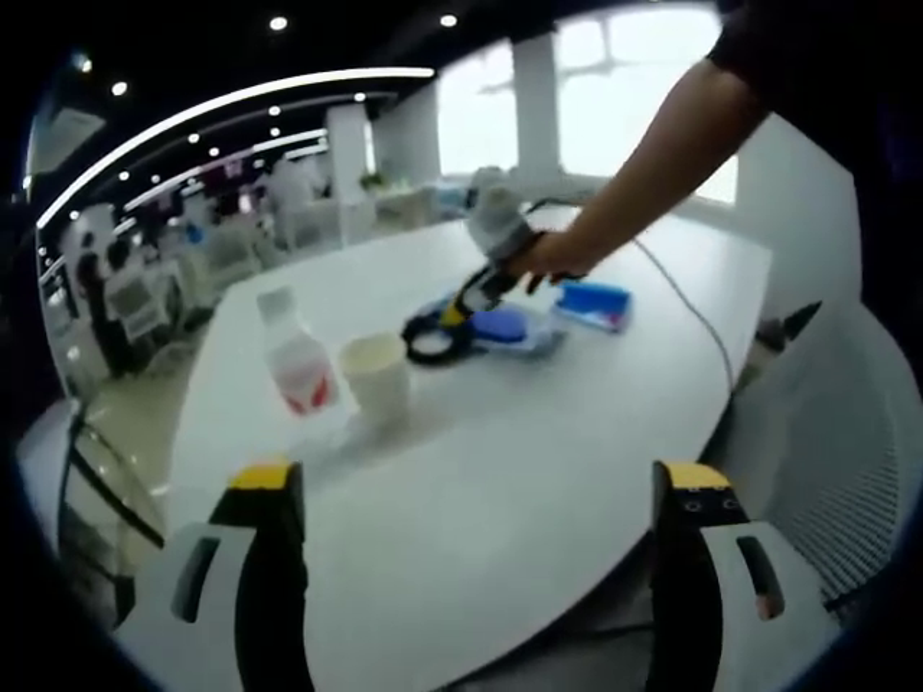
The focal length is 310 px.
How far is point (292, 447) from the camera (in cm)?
28.4
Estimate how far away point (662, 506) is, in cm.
7.6
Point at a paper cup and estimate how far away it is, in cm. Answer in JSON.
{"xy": [372, 361], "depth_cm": 29.6}
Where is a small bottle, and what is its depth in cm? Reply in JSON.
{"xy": [296, 356], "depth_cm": 22.6}
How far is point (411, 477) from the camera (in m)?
0.259
